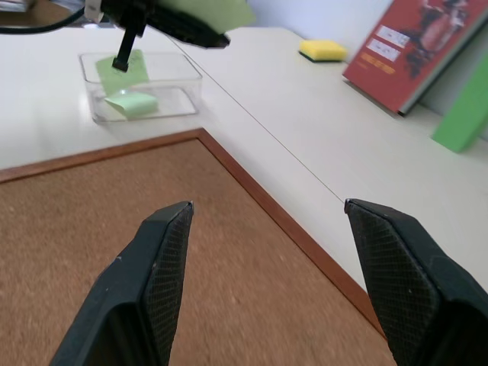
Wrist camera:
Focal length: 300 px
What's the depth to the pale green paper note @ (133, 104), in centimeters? Maybe 37.9 centimeters.
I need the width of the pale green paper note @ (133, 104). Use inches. 1.2 inches
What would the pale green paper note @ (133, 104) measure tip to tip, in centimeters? 5.5 centimeters, roughly.
